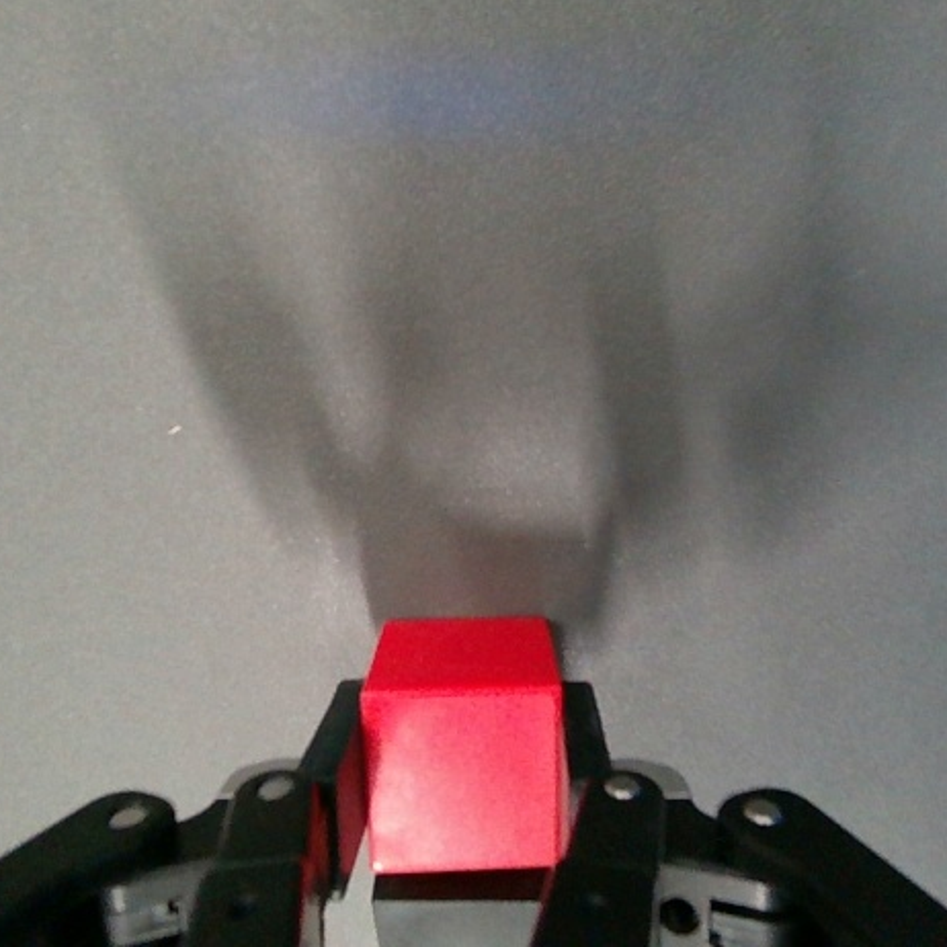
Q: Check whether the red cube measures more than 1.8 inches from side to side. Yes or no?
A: No.
